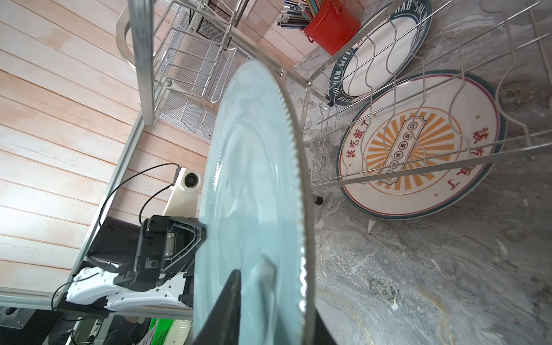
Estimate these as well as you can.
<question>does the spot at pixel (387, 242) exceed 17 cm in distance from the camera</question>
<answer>Yes.</answer>
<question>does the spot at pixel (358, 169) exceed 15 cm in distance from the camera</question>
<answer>Yes.</answer>
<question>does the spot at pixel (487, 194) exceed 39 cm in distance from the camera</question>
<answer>No.</answer>
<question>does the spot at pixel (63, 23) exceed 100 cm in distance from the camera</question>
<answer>No.</answer>
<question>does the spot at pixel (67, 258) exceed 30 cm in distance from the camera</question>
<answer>Yes.</answer>
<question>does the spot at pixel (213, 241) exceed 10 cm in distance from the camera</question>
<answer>Yes.</answer>
